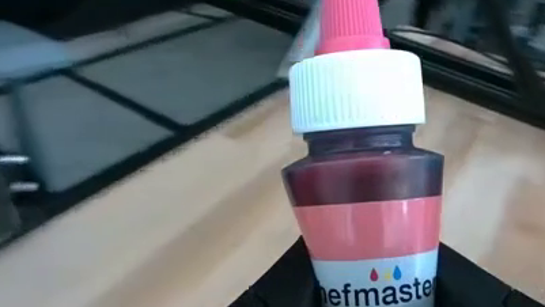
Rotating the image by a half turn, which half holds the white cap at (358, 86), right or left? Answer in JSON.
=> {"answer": "left"}
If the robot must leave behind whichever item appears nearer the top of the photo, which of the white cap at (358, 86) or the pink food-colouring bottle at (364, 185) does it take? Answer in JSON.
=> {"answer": "the pink food-colouring bottle"}
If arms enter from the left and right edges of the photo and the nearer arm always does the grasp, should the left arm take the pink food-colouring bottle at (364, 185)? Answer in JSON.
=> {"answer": "no"}
